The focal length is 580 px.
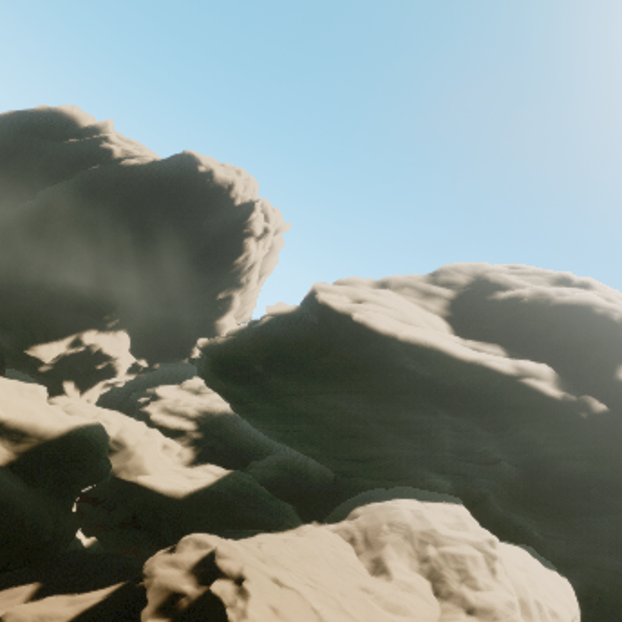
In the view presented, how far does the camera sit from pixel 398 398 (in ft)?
85.2

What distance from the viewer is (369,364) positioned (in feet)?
81.7

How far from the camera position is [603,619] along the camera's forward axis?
31953mm

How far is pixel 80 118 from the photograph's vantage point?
231ft

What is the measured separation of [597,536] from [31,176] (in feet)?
197

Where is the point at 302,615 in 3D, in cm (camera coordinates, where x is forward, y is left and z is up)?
(1101, 15, -594)

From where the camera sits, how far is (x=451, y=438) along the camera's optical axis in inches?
1103

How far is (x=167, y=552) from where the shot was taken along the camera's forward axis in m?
13.0

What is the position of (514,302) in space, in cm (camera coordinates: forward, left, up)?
(3124, -1104, 37)

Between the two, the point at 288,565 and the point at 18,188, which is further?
the point at 18,188

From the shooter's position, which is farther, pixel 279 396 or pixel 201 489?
pixel 201 489

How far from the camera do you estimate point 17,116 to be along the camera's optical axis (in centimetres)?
6904

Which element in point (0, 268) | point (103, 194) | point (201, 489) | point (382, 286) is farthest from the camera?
point (103, 194)

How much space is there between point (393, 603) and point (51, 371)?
42.6m

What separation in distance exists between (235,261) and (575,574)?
4057cm

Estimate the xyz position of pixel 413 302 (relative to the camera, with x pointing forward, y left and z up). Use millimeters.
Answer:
(30048, -5334, 353)

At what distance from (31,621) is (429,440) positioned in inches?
806

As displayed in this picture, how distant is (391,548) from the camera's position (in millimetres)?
15138

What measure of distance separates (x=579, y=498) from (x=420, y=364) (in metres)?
11.3

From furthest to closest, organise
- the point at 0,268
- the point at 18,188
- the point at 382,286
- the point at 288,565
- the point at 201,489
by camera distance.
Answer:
the point at 18,188, the point at 0,268, the point at 201,489, the point at 382,286, the point at 288,565

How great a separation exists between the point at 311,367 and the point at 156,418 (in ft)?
93.2

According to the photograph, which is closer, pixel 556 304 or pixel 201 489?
pixel 556 304

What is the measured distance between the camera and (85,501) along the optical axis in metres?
41.6
